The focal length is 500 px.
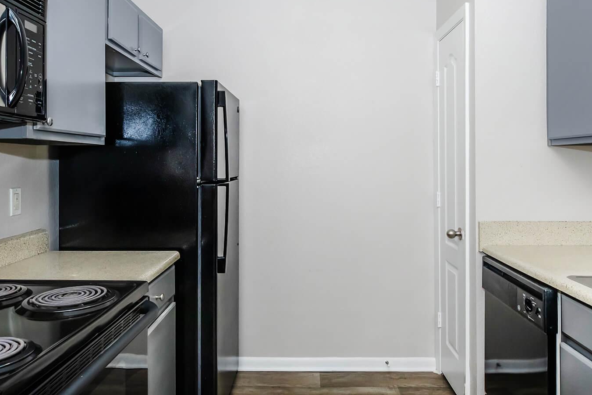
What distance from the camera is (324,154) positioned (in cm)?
318

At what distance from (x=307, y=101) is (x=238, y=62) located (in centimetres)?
50

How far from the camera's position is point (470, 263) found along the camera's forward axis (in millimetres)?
2520

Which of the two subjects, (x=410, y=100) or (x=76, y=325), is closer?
(x=76, y=325)

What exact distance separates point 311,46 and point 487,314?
73.2 inches

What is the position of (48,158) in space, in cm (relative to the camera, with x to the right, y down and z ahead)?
(-117, -19, 238)

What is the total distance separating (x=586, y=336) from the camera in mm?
1594

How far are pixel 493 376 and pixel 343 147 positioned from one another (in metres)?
1.53

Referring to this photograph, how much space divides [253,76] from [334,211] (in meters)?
1.00

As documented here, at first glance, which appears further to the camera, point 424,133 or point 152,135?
point 424,133

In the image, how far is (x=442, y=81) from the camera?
9.71 feet

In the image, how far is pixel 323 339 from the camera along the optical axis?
3246mm

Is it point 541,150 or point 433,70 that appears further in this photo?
point 433,70

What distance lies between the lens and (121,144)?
2332 mm

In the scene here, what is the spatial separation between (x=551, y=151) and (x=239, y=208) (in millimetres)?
1767

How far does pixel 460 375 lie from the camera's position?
108 inches

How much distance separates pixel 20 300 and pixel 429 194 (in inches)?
92.5

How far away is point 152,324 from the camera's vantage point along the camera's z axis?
194 cm

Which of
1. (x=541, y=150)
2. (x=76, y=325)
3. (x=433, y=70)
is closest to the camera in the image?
(x=76, y=325)

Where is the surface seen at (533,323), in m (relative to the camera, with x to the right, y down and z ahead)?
(0.87, 0.46, 1.88)

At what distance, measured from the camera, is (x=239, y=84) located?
10.4 feet

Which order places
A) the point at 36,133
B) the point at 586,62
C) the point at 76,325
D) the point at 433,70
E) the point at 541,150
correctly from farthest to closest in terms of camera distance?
the point at 433,70, the point at 541,150, the point at 586,62, the point at 36,133, the point at 76,325

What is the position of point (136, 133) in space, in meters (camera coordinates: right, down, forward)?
(-0.74, -0.30, 2.32)
